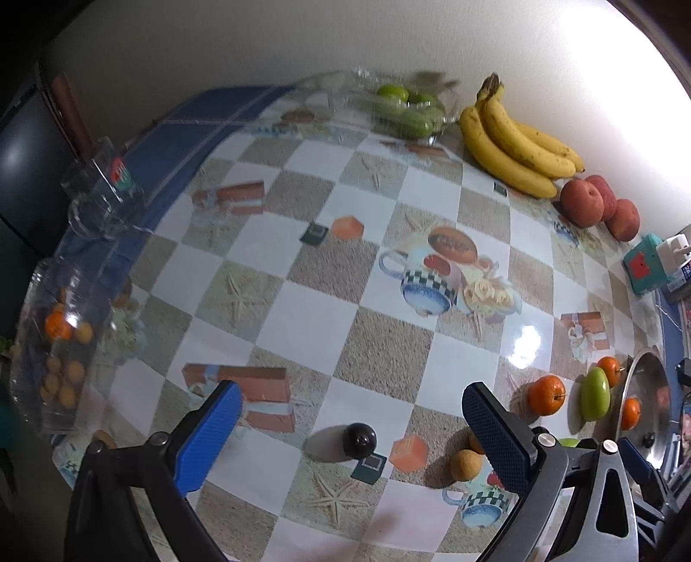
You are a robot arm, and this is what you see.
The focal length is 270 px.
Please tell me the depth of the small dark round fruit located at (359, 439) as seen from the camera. About 15.6 centimeters.
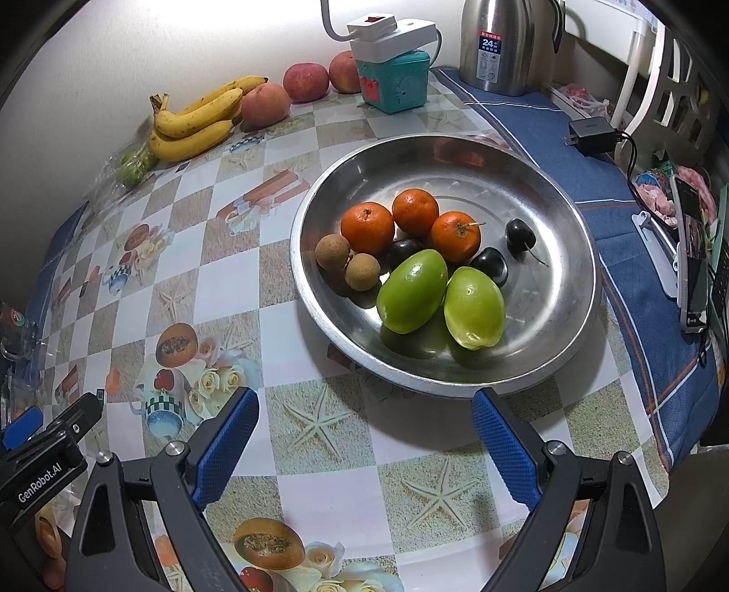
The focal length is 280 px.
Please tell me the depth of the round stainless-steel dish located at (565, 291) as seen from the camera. About 17.1 centimeters.
